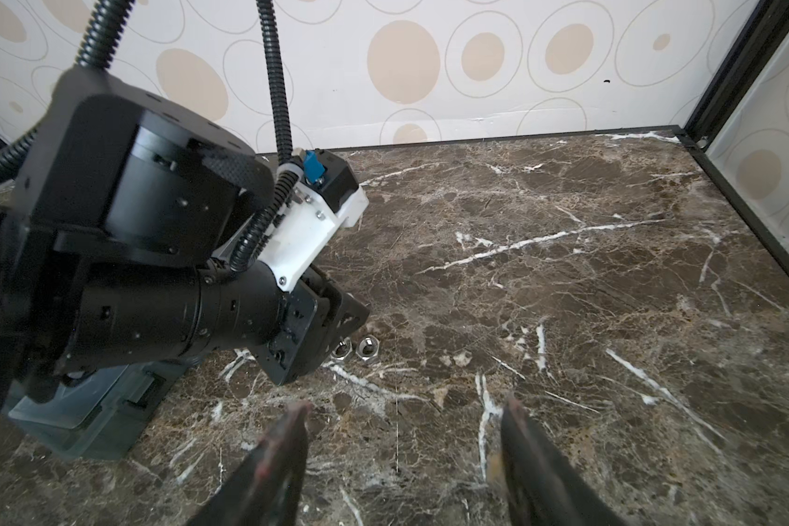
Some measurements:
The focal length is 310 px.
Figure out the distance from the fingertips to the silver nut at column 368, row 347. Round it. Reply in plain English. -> I estimate 21 cm.
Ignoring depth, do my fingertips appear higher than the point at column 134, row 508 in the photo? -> Yes.
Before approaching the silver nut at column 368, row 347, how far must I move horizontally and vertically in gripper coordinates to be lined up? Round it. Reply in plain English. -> Move the gripper 3 cm left and 13 cm down.
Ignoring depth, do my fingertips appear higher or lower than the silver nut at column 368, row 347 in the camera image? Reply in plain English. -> In the camera image, the fingertips appear lower than the silver nut at column 368, row 347.
